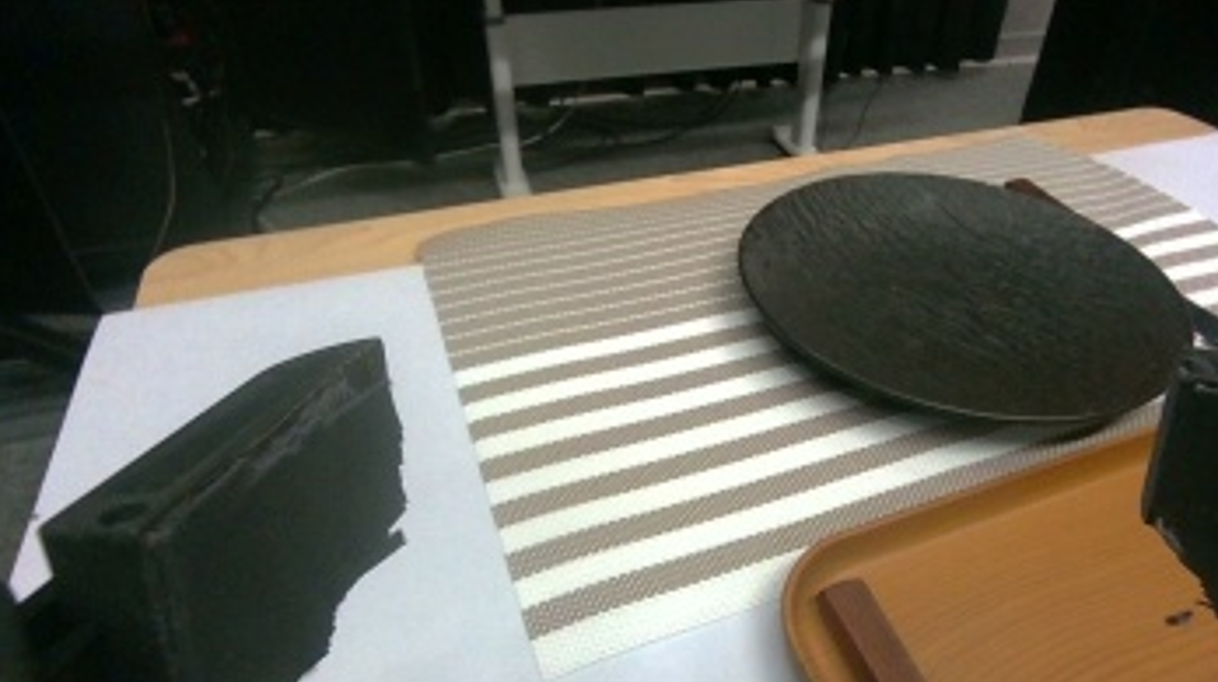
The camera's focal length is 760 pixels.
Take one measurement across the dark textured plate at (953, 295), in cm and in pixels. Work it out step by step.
True size ≈ 20.1 cm
Edge pixels: (741, 253), (1187, 343)
Size in the image = sqrt((1187 - 741)^2 + (343 - 253)^2) = 455 px
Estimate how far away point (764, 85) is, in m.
2.365
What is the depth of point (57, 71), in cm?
109.1
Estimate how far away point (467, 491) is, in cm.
27.6
